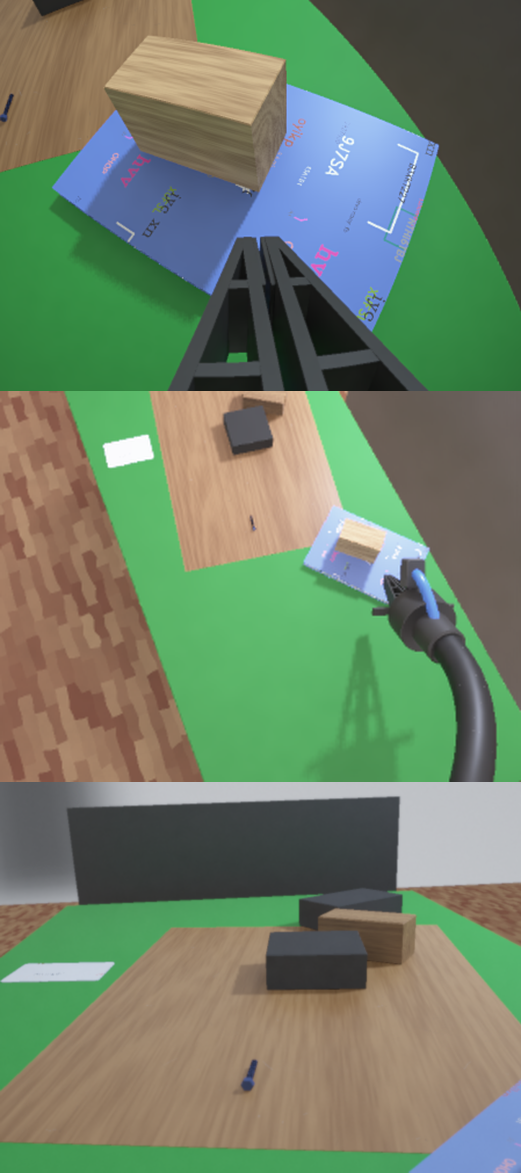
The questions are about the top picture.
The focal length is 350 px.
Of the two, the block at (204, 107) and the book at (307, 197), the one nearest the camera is the block.
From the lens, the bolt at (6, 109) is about 22.5 centimeters away.
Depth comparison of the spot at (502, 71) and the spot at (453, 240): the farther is the spot at (502, 71).
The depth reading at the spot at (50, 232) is 17.8 centimeters.
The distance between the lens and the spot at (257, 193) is 17.2 centimeters.
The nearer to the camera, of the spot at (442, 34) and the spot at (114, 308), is the spot at (114, 308).
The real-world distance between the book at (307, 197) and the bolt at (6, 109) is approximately 24.7 centimeters.
